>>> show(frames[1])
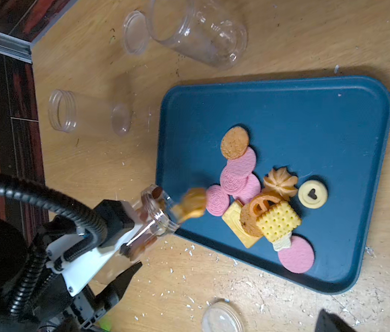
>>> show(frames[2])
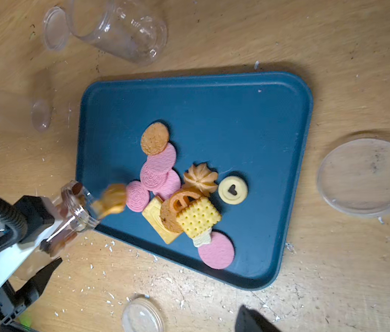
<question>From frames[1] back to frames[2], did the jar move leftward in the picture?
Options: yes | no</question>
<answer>yes</answer>
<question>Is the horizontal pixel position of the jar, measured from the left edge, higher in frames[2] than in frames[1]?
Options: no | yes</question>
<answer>no</answer>
